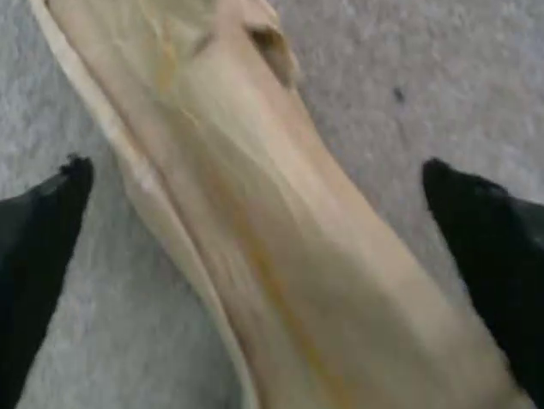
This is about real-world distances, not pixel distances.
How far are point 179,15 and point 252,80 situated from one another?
0.95 inches

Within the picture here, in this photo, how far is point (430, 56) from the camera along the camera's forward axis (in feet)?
0.55

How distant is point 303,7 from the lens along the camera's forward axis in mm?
168

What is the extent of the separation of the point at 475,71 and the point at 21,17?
7.21 inches

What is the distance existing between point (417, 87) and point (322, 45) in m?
0.04

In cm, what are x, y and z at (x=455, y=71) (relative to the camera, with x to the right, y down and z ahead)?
(7.0, -3.9, 16.8)

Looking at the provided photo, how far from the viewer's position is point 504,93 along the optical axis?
0.553 ft

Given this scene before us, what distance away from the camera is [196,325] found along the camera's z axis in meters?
0.15

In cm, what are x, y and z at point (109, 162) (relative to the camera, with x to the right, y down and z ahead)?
(-6.2, -1.2, 15.3)

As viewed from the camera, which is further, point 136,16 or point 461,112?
point 461,112

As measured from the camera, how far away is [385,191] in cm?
16.0

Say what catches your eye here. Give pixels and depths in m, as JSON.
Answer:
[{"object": "paper bag", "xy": [254, 211], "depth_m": 0.110}]

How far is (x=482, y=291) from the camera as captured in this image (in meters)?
0.11

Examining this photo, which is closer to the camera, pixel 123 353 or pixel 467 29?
pixel 123 353

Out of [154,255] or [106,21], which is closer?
[106,21]

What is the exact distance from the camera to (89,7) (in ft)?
0.38

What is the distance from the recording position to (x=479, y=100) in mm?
167

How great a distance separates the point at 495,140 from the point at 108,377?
0.15 meters
